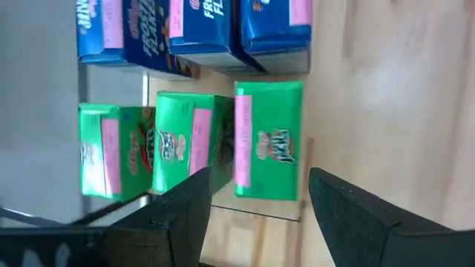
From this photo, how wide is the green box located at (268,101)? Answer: approx. 3.8 cm
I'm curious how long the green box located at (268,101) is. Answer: approx. 6.7 cm
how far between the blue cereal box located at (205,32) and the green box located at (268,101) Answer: approx. 5.7 cm
